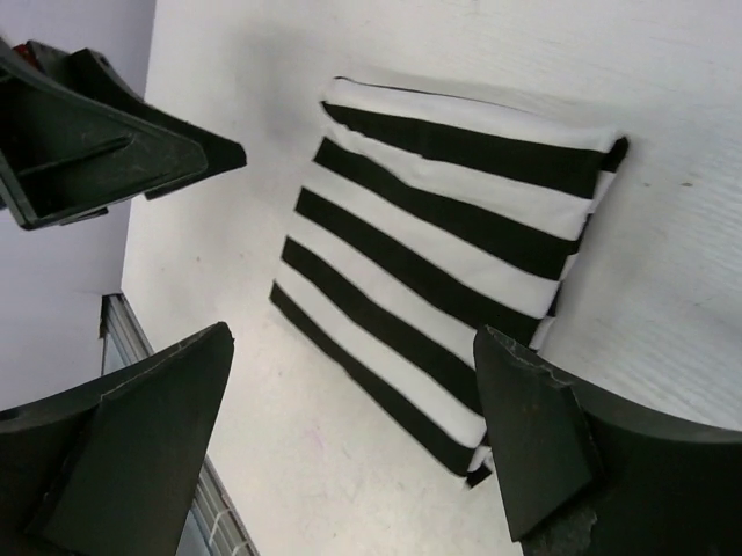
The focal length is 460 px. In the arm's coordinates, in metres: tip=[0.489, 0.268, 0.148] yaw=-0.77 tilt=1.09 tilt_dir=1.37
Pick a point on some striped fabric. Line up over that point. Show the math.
Striped fabric: at (444, 207)
Where the gripper would land: (517, 313)
Offset right in the image ≈ -0.044 m
Offset up in the image ≈ 0.056 m
Image right, in the arm's axes = (cos(yaw), sin(yaw)) = (cos(-0.77), sin(-0.77)) = (0.718, -0.696)
Image up, in the arm's axes = (-sin(yaw), cos(yaw)) = (0.696, 0.718)
Move = offset right · image right + offset up · image up = -0.044 · (0.718, -0.696) + 0.056 · (0.696, 0.718) = (0.007, 0.071) m
Goal = tip + move = (0.489, 0.268) + (0.007, 0.071) = (0.496, 0.339) m
Distance to move = √(0.007² + 0.071²) = 0.071 m
Lined up before moving (within 0.02 m)? 0.071 ≥ 0.02, so no
